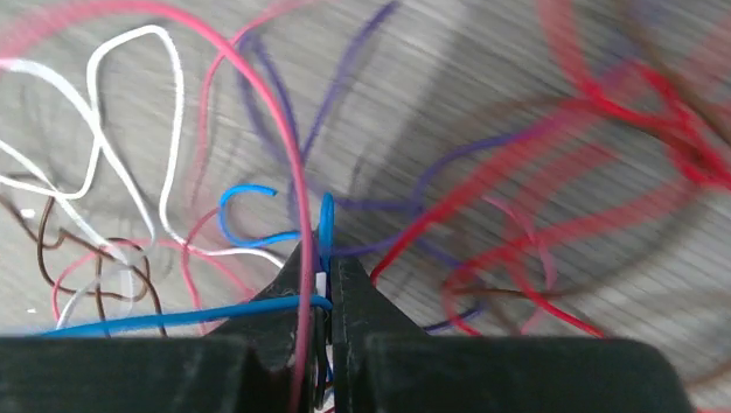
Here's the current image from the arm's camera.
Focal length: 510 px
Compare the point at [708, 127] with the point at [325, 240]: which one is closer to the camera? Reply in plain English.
Checking the point at [708, 127] against the point at [325, 240], the one with less depth is the point at [708, 127].
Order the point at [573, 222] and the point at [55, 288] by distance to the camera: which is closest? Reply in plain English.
For the point at [573, 222] versus the point at [55, 288], closer to the camera is the point at [573, 222].
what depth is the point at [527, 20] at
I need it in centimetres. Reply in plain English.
The photo places the point at [527, 20] at a depth of 10.8 centimetres.
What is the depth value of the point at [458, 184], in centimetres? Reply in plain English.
The point at [458, 184] appears at a camera distance of 12.9 centimetres.
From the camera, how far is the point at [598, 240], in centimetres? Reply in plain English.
The point at [598, 240] has a depth from the camera of 12.3 centimetres.
